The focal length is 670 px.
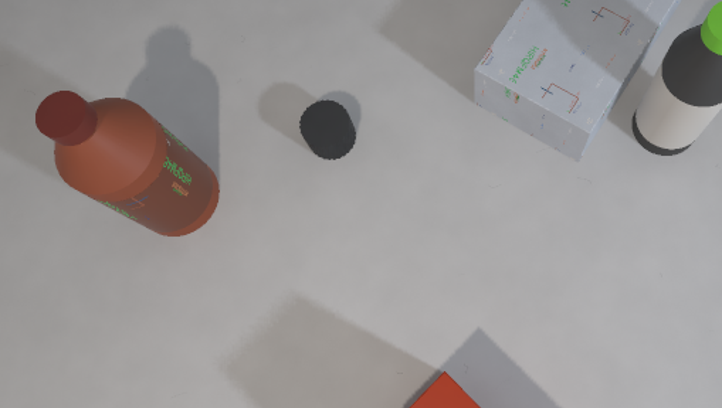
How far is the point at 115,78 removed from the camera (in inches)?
23.93

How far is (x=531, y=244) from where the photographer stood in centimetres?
50.6

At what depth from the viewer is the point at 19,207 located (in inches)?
23.08

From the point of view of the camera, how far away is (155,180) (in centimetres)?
46.6

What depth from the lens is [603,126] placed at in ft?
1.714

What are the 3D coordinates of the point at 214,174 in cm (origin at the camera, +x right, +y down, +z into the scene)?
(-11.7, -2.3, 56.4)

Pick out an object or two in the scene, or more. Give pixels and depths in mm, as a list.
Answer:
- cap (328,129): 530 mm

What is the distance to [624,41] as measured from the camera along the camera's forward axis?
0.476 metres

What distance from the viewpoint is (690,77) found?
1.326ft

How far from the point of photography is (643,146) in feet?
1.676
